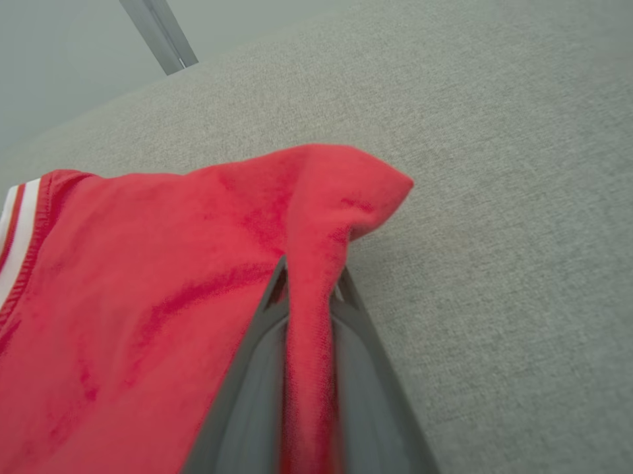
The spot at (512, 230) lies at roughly 13.5 cm from the camera.
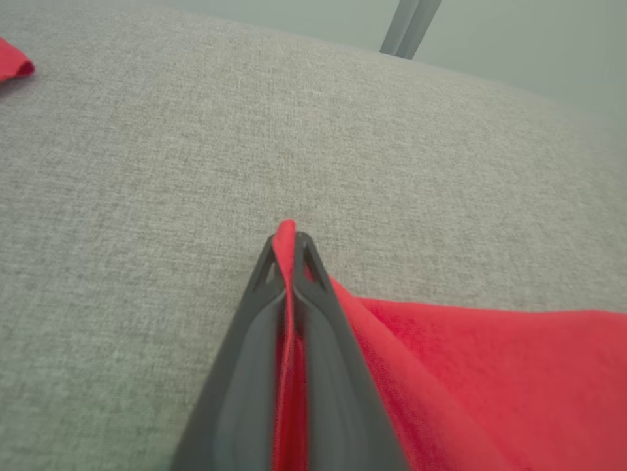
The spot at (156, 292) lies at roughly 9.0 cm from the camera.
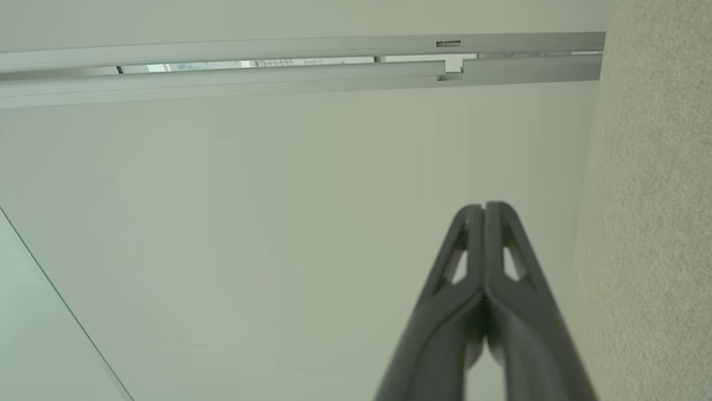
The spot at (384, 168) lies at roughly 77.2 cm from the camera.
